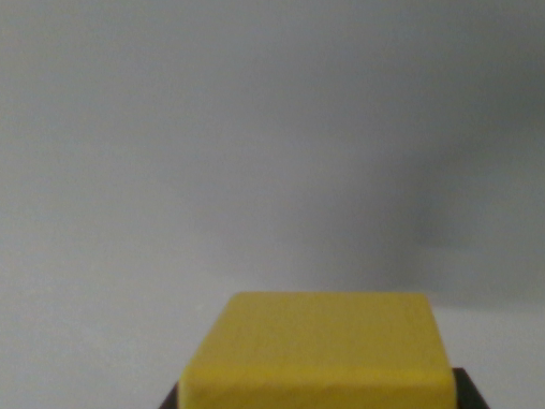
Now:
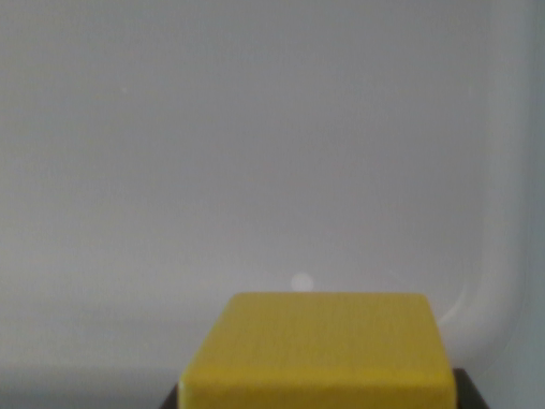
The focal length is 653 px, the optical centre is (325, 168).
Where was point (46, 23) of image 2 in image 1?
out of view
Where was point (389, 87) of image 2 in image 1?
[413, 133]
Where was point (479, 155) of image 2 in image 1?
out of view
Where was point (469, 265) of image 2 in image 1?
out of view
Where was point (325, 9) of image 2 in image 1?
out of view
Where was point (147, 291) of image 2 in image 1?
out of view
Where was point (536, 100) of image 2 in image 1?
out of view
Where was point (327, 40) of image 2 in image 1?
[271, 23]
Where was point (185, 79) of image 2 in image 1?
out of view
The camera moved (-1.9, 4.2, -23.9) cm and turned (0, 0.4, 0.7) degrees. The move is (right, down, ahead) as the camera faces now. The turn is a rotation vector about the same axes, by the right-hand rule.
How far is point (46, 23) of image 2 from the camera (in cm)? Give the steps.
In image 1: out of view, so can't triangulate
Estimated depth ≈ 43.6 cm
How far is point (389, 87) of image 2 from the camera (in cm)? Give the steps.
In image 1: (413, 133)
Lens distortion: small
With the camera's turn undone = (413, 133) rotated by (0, -0.4, -0.7) degrees = (408, 132)
Parallax in y = 132 − 87 = 45 px
Pixels from centre = 132 − 168 = -36 px
Depth = (focal length × move down − pixels from centre × move ahead) ÷ parallax = (653 × 4.2 − (-36) × (-23.9)) ÷ 45 = (2742.6 − 860.4) ÷ 45 = 1882.2 ÷ 45 = 41.8 cm
